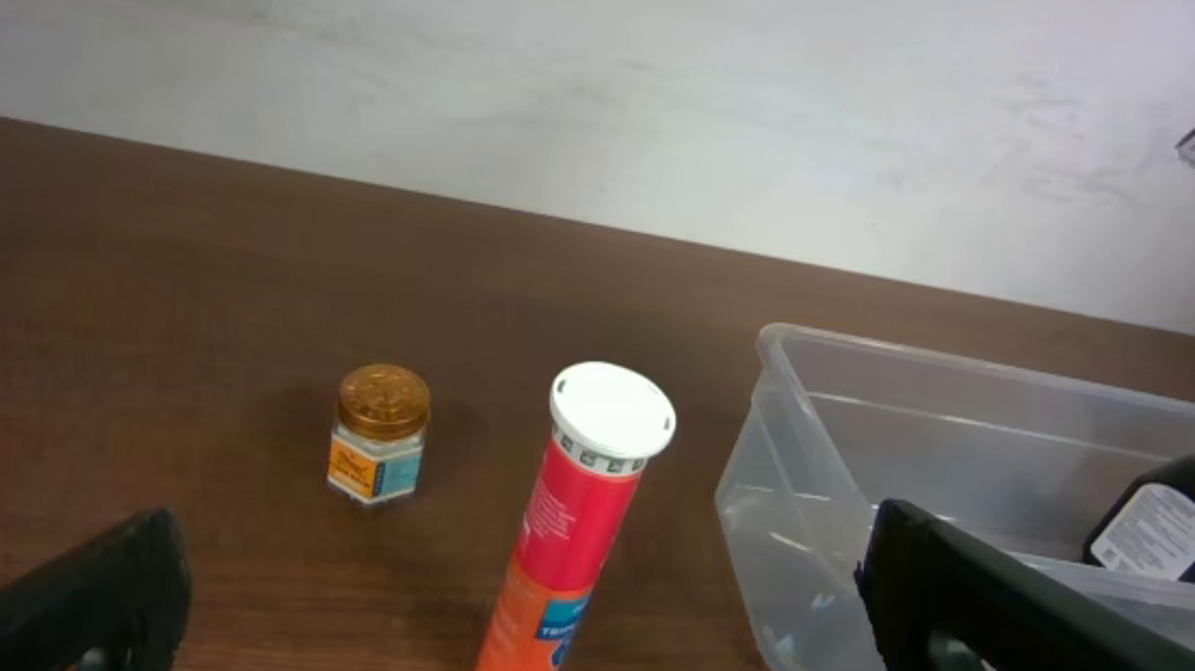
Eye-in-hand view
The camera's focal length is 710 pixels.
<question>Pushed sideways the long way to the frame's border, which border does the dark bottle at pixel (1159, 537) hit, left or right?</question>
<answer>Left.</answer>
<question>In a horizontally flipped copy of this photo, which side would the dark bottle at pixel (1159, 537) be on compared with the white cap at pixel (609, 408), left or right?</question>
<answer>Left.</answer>
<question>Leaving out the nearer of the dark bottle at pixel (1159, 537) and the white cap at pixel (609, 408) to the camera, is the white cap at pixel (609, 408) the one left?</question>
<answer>No.</answer>
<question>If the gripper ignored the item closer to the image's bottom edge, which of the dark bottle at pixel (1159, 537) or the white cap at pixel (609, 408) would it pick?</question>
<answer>The white cap.</answer>
